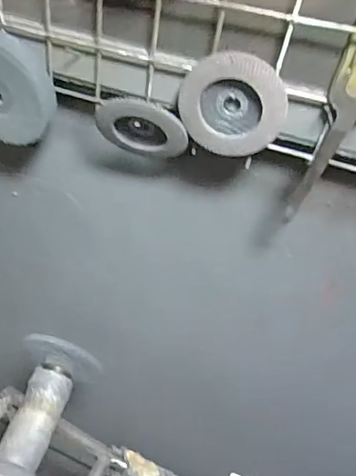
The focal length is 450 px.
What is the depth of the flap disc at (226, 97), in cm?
40.2
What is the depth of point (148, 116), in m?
0.450
